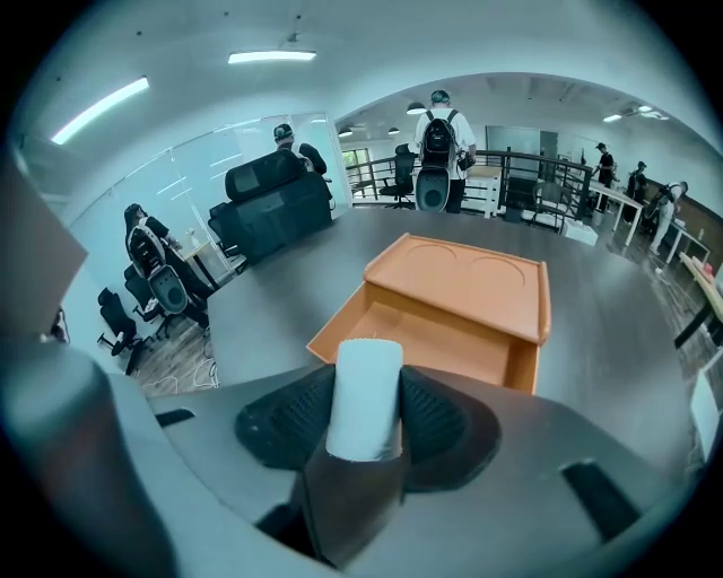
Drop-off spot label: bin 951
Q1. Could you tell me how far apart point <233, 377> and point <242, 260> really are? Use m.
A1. ~3.265 m

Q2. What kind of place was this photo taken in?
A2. An indoor office-like workspace

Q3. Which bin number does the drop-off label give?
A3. Bin 951

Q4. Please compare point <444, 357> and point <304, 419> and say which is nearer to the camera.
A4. Point <304, 419>

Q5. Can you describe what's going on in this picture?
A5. A wide fisheye view shows a black gripper holding a pale cylinder in front of an orange container on a dark tabletop. Behind it is a bright indoor workspace with office chairs, railings and long ceiling lights. Several people stand around the room, some of them wearing bulky backpack-like gear.

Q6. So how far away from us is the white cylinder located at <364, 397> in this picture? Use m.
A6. ~0.100 m

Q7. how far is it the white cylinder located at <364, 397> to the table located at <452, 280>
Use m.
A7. ~0.204 m

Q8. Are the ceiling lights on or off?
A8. The ceiling lights are on.

